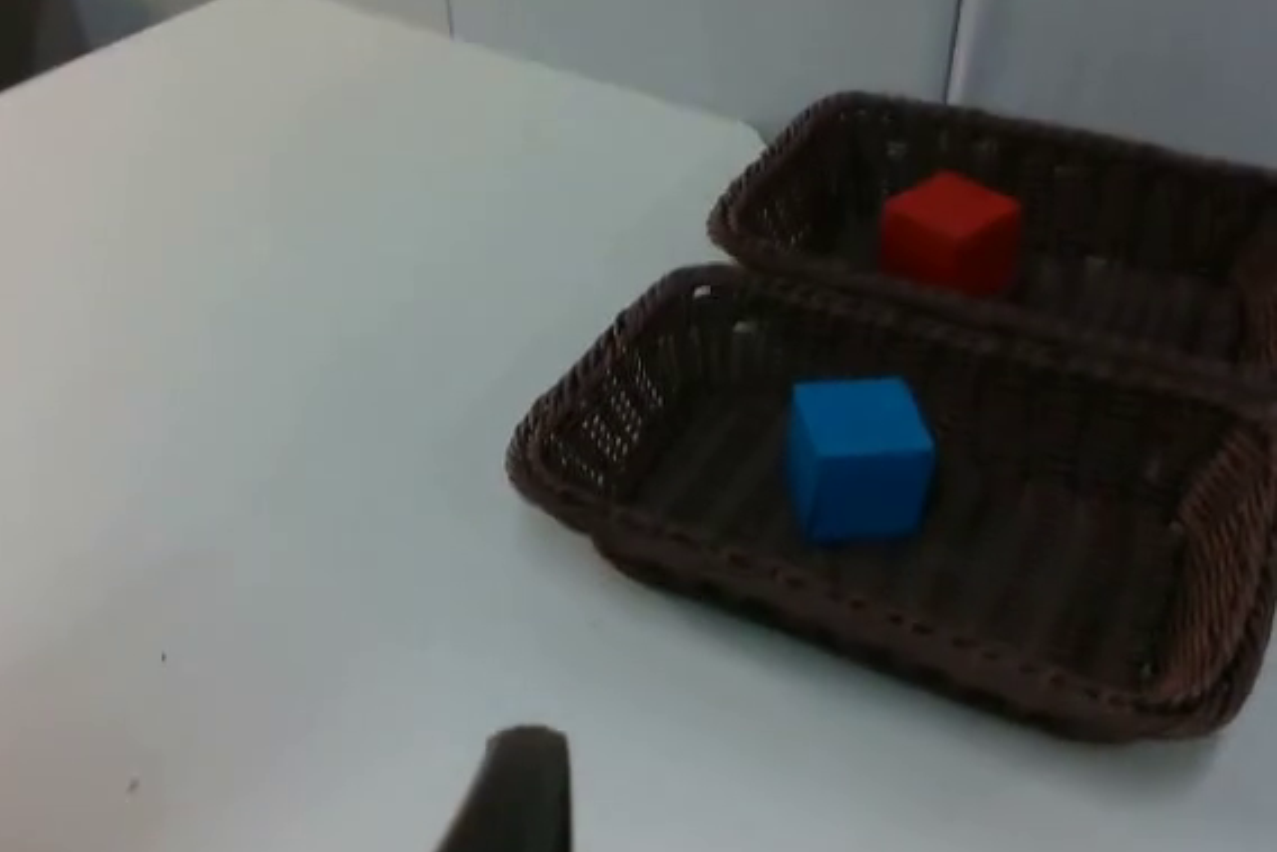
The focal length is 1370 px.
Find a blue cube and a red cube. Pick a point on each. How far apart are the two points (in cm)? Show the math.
Blue cube: at (859, 441), depth ≈ 57.0 cm
Red cube: at (949, 228), depth ≈ 68.6 cm
Gap in the image plane ≈ 12.8 cm
Depth gap = 68.6 - 57.0 = 11.6 cm
Total distance = √(gap in the image plane² + depth gap²) = √(12.8² + 11.6²) = 17.3 cm
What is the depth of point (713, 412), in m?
0.673
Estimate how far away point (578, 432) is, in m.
0.610
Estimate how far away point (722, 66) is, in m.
0.924
